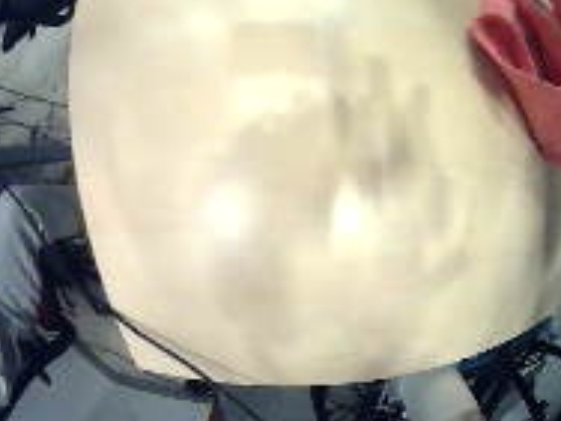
the spot at pixel (440, 273) distance from the spot at pixel (314, 213) (centimeters) ... 14.3
the spot at pixel (437, 237) camera depth (centimeters) ... 18.6
the spot at pixel (243, 329) camera range (centimeters) ... 20.9
the spot at pixel (440, 273) distance from lens (centimeters) ... 19.3
